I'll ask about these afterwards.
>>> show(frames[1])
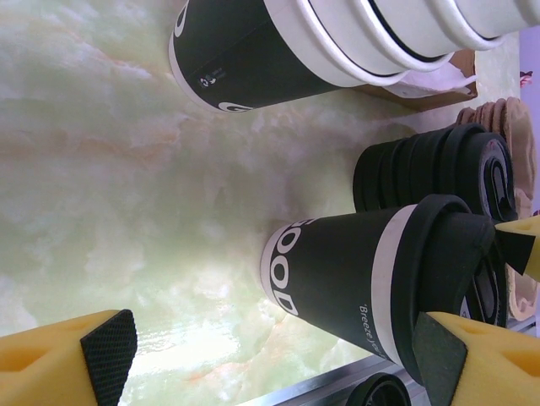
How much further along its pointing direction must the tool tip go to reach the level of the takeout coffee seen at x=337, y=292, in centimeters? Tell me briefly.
Roughly 5.1cm.
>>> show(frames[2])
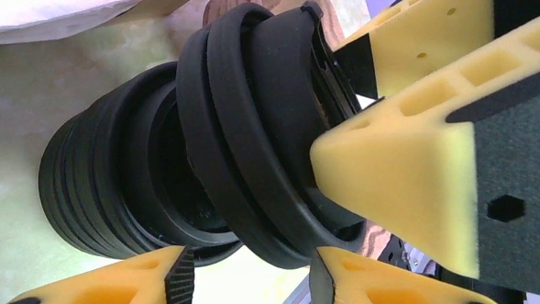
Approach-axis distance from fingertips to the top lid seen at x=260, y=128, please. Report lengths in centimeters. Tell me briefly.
The top lid seen at x=260, y=128: 0.8cm.
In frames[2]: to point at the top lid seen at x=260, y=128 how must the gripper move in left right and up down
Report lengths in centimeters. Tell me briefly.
About 0.2cm right and 2.9cm up.
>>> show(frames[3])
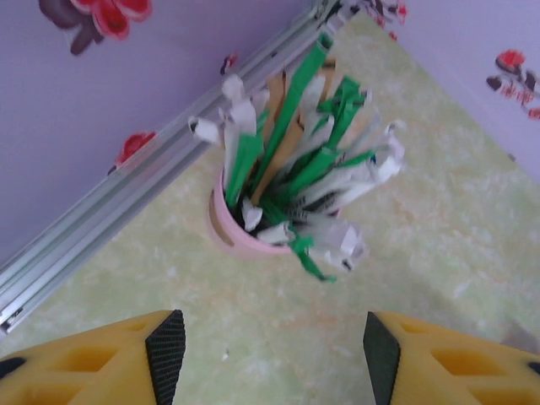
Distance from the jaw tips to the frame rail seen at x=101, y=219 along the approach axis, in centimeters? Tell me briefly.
Estimated 25.8cm.
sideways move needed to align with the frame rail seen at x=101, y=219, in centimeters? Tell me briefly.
Probably 20.5cm left.
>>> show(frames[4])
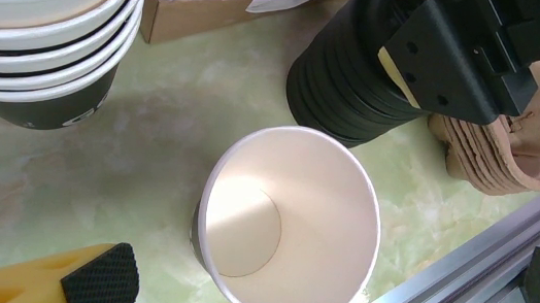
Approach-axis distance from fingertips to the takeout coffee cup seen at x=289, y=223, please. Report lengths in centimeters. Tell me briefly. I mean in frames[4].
About 13.7cm, forward only.
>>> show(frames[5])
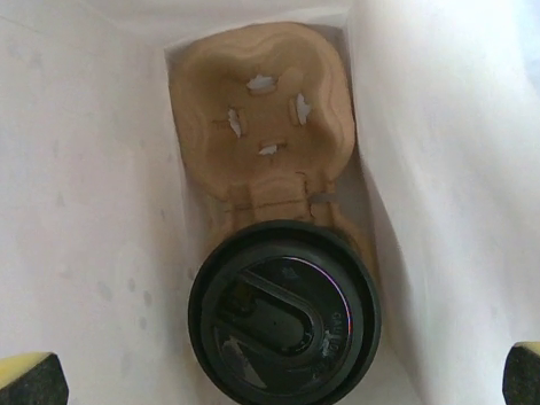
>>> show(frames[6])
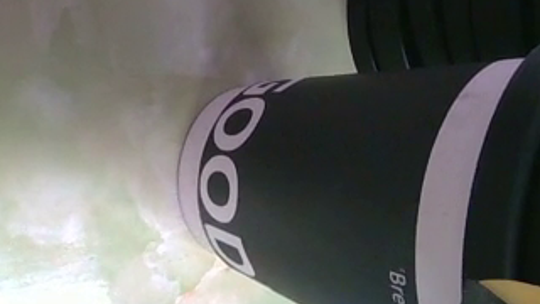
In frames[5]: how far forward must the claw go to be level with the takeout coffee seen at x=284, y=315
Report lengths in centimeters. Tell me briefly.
8.4cm or so.
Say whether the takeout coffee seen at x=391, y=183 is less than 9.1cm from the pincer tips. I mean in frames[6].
Yes
